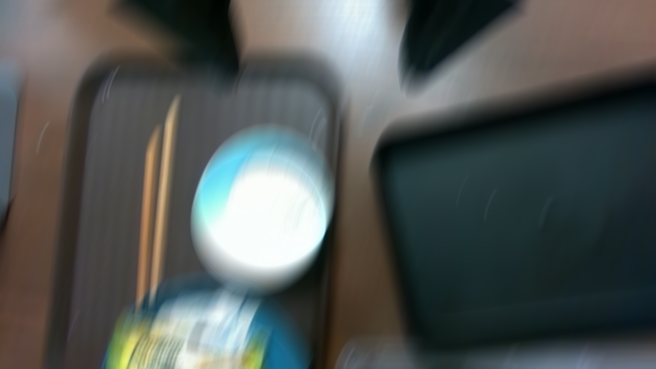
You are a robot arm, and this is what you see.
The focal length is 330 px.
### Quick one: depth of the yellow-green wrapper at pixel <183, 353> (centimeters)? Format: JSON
{"estimate_cm": 28.5}

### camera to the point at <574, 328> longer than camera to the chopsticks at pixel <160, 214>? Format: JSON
{"estimate": false}

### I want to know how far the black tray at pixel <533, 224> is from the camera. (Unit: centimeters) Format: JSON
{"estimate_cm": 27.9}

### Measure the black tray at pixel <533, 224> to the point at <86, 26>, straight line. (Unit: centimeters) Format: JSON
{"estimate_cm": 51.0}

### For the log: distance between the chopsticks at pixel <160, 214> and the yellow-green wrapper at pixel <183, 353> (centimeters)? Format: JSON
{"estimate_cm": 13.7}

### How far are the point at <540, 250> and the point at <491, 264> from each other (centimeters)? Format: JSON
{"estimate_cm": 4.1}

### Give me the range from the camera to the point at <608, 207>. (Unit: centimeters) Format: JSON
{"estimate_cm": 27.0}

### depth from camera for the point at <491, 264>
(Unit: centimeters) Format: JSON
{"estimate_cm": 28.4}

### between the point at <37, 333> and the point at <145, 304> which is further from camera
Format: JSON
{"estimate": "point at <37, 333>"}

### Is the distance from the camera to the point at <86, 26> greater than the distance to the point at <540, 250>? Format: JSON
{"estimate": true}

